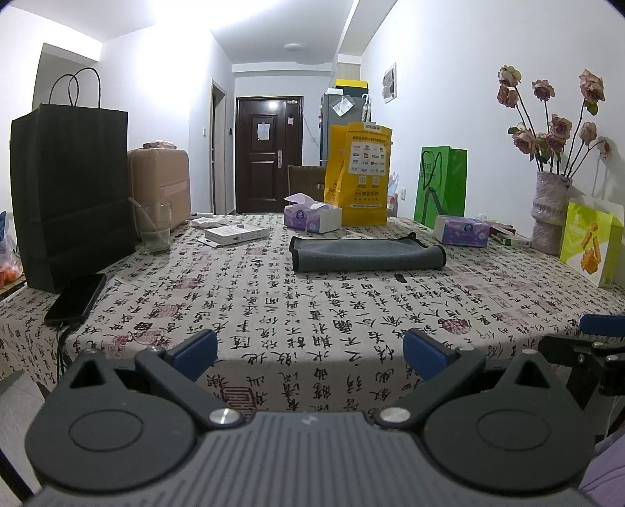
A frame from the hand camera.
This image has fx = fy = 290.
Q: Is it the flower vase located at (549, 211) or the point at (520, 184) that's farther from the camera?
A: The point at (520, 184)
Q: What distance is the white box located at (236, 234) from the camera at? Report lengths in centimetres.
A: 65.5cm
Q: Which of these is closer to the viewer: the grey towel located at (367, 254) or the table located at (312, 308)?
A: The table
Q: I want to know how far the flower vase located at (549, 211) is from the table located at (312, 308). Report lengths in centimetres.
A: 75.5cm
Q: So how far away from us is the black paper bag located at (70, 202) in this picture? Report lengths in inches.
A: 14.5in
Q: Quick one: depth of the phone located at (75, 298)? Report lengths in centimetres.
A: 33.4cm
